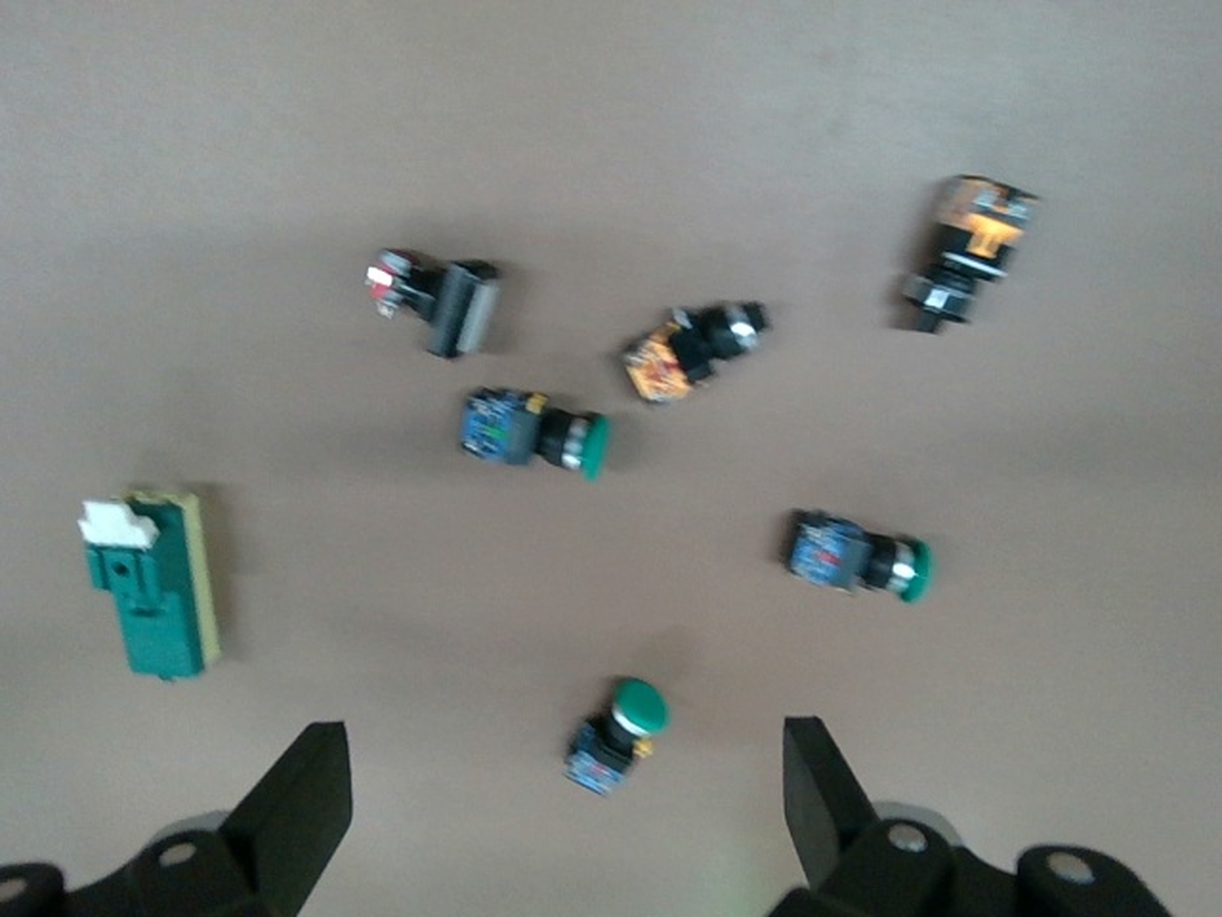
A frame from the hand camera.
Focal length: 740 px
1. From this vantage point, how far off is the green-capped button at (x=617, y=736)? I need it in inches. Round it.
About 19 in.
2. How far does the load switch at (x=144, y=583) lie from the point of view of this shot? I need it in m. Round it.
Somewhere near 0.43 m.
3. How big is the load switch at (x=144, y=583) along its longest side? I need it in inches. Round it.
About 5 in, I think.
